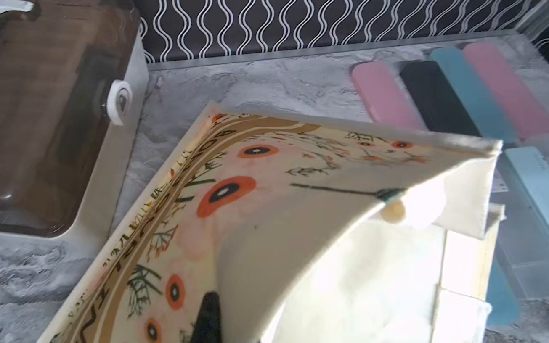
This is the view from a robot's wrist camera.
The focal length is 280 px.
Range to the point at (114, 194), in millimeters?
The camera is 386 millimeters from the point at (114, 194).
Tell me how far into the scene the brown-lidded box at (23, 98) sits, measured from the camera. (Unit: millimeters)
The camera is 232 millimeters from the brown-lidded box at (23, 98).
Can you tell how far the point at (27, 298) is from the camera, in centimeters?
Approximately 34.0 centimeters.
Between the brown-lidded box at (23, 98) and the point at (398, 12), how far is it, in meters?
They're about 0.683 meters apart.
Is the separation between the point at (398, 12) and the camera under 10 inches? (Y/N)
N
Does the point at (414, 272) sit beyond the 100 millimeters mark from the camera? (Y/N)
Y
